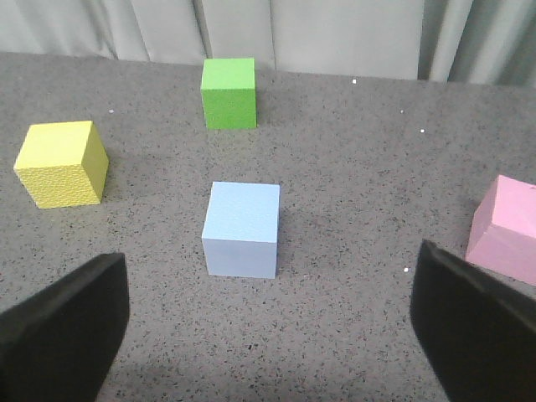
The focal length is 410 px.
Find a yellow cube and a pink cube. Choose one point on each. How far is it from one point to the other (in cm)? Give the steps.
Yellow cube: pixel (64, 162), depth ~ 37.9 cm
Pink cube: pixel (505, 227), depth ~ 32.9 cm
Offset across the image ~ 37.9 cm
Depth offset = 37.9 - 32.9 = 5.0 cm
Distance = sqrt(offset across the image**2 + depth offset**2) = sqrt(37.9**2 + 5.0**2) = 38.2 cm
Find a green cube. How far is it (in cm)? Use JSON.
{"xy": [229, 92], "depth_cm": 45.6}
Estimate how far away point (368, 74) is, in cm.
57.2
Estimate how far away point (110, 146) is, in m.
0.479
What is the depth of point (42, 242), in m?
0.392
